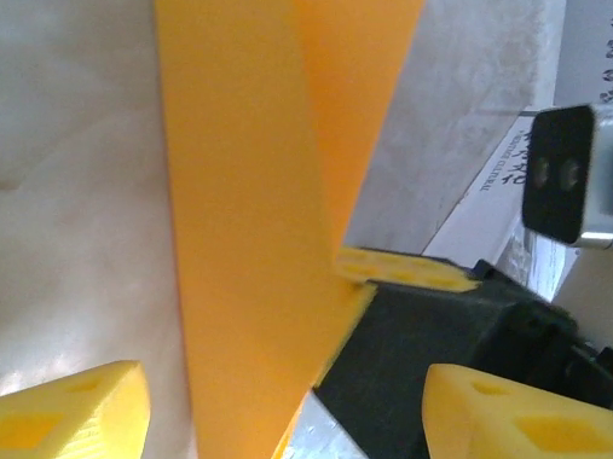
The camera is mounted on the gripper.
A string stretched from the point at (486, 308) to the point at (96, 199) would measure 4.0 in.
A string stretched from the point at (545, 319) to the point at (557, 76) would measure 21.8 in.
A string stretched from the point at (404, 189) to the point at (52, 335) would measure 7.3 in.
